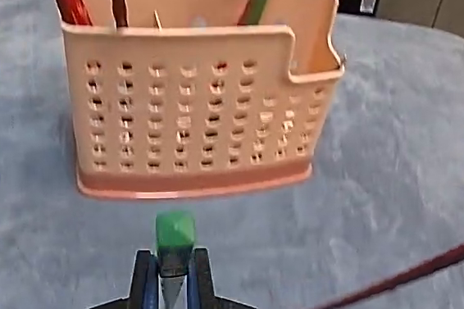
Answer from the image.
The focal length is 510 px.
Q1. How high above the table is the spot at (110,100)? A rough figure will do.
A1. approximately 0.09 metres

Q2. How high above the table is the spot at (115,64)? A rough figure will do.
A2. approximately 0.12 metres

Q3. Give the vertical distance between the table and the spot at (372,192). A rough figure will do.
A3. approximately 0.00 metres

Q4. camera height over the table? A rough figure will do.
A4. approximately 0.29 metres

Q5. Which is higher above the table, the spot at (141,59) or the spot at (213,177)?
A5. the spot at (141,59)

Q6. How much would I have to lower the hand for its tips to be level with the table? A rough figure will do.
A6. approximately 0.18 metres

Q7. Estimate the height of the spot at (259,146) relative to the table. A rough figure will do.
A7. approximately 0.04 metres

